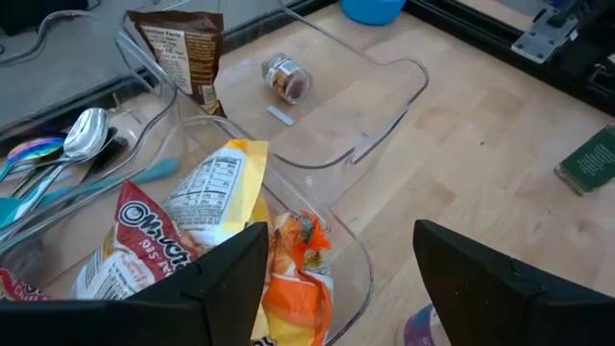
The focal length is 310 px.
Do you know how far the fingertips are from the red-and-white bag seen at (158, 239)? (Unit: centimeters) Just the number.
10.1
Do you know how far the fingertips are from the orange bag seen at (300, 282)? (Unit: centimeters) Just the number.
7.2
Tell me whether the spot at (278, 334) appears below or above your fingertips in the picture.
below
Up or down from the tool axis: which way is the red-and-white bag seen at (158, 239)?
down
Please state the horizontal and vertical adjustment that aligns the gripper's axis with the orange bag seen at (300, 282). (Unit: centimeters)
left by 1.6, then down by 5.6
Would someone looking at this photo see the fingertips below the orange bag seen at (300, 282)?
no
